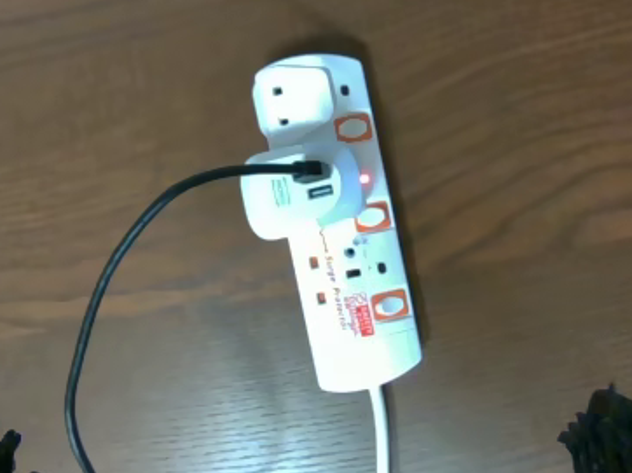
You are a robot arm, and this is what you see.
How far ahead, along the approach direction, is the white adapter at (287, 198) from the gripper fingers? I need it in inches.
~9.4 inches
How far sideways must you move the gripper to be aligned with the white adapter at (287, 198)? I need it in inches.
0.3 inches right
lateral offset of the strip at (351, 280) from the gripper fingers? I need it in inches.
1.9 inches right
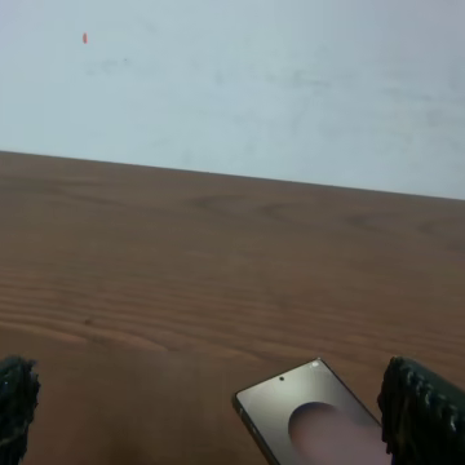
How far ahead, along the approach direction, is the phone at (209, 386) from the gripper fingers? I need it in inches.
~5.9 inches
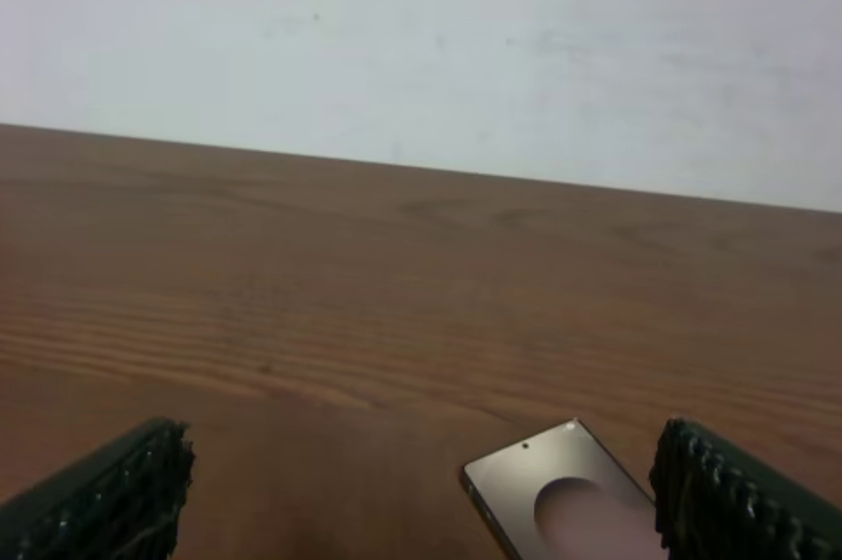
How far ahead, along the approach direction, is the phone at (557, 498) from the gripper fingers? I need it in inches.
~4.8 inches
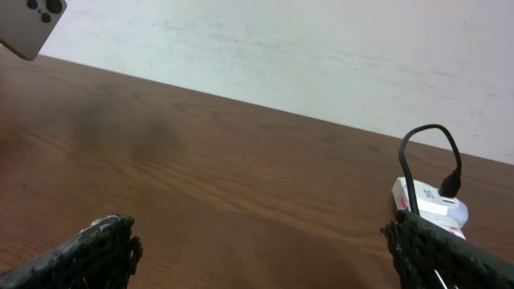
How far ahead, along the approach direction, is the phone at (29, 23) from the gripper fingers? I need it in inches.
~8.0 inches
